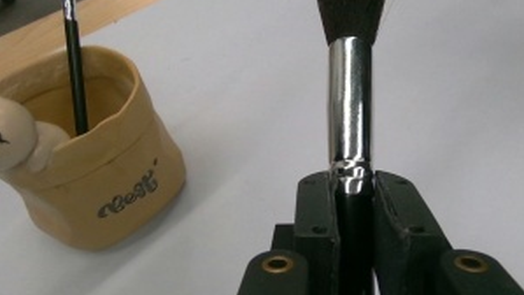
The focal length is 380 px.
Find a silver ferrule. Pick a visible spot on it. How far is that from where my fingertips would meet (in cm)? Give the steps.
Where the fingertips would meet: at (347, 207), depth ≈ 11.4 cm
Silver ferrule: at (351, 125), depth ≈ 8.9 cm
Ahead = object depth − fingertip depth = 8.9 − 11.4 = -2.5 cm
Right of the fingertips ≈ -0.1 cm
Down from the fingertips ≈ -2.1 cm
Straight-line distance = √(ahead² + right² + down²) = √((-2.5)² + (-0.1)² + (-2.1)²) = 3.3 cm
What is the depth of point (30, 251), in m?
0.21
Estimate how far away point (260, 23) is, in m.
0.33
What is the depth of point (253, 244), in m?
0.21
